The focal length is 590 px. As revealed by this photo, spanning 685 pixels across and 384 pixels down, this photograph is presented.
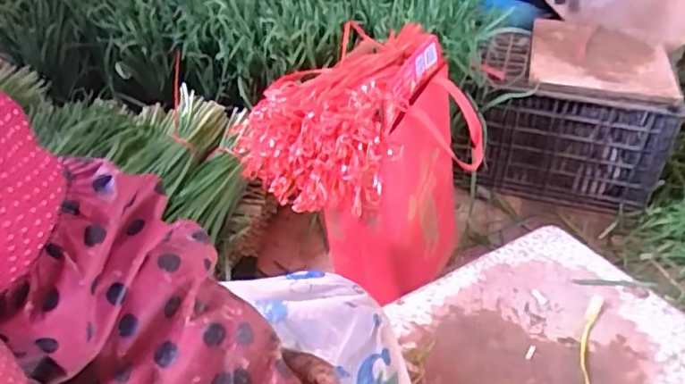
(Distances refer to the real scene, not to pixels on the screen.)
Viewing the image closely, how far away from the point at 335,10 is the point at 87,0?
0.502m

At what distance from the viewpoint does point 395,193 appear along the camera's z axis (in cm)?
90.4

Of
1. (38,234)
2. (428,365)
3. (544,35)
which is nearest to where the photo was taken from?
(38,234)

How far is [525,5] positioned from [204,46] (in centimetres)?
81.8

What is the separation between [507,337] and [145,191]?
0.536 m

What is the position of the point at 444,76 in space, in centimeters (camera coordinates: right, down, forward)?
(16.2, -18.4, 94.1)

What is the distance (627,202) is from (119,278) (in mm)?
1197

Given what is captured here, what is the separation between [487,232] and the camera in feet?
4.130

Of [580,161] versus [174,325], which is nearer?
[174,325]

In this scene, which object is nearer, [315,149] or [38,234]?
[38,234]

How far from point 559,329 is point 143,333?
581mm

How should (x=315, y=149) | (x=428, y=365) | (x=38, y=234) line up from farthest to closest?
1. (x=315, y=149)
2. (x=428, y=365)
3. (x=38, y=234)

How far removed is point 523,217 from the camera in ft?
4.231

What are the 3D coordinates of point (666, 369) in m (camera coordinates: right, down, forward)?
(0.373, 0.204, 0.682)

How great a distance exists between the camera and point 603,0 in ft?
4.661

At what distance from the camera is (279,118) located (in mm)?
774

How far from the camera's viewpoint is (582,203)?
1.287 metres

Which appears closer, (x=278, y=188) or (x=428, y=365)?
(x=428, y=365)

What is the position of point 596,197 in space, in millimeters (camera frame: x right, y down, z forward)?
(548, 13, 1281)

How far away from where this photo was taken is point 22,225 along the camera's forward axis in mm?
271

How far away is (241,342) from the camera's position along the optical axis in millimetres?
308

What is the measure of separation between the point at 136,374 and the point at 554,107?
1.089 metres

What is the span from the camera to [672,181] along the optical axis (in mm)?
1273
